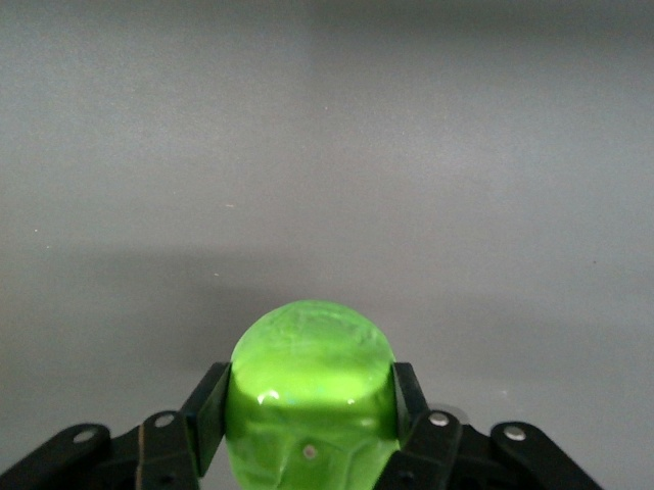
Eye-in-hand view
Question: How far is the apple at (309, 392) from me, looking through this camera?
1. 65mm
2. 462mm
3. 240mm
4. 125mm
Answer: 4

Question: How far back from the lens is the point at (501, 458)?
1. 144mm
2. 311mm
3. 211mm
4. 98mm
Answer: 4

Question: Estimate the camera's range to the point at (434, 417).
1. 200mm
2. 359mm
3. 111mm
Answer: 3

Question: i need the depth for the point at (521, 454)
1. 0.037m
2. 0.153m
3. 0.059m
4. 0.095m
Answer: 4

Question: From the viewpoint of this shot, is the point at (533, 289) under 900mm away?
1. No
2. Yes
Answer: 2

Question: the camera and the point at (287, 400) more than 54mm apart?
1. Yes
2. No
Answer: 1

